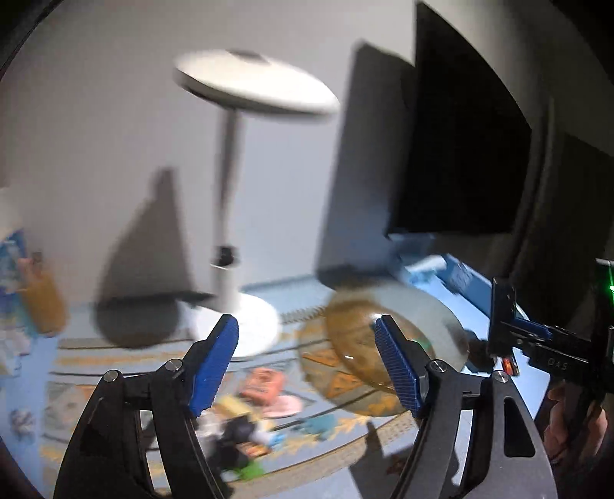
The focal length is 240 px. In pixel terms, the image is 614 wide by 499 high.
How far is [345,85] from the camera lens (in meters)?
0.356

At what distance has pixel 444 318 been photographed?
0.396m

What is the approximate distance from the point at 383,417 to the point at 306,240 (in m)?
0.364

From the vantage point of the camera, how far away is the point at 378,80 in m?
0.370

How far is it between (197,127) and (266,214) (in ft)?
0.666

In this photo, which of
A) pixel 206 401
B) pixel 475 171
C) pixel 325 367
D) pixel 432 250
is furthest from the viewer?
pixel 432 250

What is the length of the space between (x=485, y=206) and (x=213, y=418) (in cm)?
84.4

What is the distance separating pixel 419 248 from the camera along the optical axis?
681mm

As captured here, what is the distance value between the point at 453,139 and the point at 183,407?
567 mm

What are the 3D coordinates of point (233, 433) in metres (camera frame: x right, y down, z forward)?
(-0.082, 0.203, 0.206)

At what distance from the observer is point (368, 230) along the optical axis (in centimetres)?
55.3

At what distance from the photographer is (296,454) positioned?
216 millimetres

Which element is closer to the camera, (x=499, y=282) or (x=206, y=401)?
(x=206, y=401)

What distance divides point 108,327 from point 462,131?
83.4cm

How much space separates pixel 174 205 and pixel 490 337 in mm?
625

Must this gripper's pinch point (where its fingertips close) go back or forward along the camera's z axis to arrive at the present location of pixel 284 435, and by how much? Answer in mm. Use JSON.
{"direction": "forward", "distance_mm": 109}

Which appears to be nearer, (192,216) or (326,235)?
(192,216)

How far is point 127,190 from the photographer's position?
298mm

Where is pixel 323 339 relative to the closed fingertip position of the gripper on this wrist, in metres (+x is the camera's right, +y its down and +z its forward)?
(0.035, 0.113, 0.274)

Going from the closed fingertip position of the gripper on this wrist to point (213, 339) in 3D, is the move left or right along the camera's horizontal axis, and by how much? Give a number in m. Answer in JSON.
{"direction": "left", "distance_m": 0.038}

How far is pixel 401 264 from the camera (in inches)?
23.35

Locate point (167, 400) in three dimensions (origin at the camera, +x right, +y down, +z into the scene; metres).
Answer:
(-0.042, 0.045, 0.054)

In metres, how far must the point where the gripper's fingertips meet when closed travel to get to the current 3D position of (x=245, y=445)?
0.194

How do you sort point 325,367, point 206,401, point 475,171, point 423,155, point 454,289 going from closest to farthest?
point 206,401
point 325,367
point 423,155
point 475,171
point 454,289

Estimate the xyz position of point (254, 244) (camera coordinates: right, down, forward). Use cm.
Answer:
(-9.6, -2.4, 44.8)

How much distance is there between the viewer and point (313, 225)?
18.98 inches

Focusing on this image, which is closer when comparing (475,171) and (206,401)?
(206,401)
